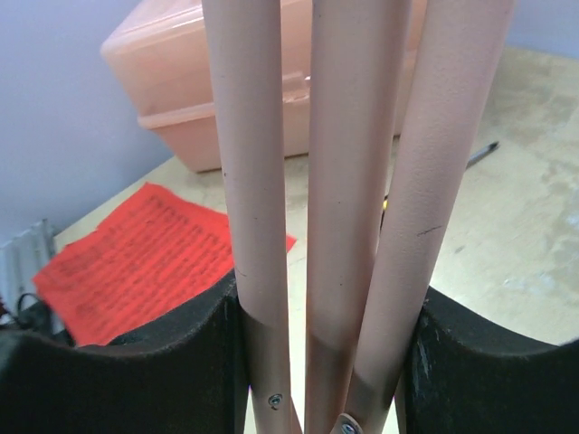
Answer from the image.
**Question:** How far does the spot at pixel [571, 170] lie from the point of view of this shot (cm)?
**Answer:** Approximately 37.6 centimeters

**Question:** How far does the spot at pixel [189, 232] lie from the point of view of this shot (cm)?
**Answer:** Approximately 52.7 centimeters

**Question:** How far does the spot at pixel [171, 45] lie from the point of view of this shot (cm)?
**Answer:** Approximately 45.6 centimeters

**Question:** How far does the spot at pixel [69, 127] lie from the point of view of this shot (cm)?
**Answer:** Approximately 63.2 centimeters

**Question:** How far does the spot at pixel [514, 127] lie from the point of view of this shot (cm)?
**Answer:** Approximately 44.3 centimeters

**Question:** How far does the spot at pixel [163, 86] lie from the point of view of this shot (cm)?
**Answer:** Approximately 49.7 centimeters

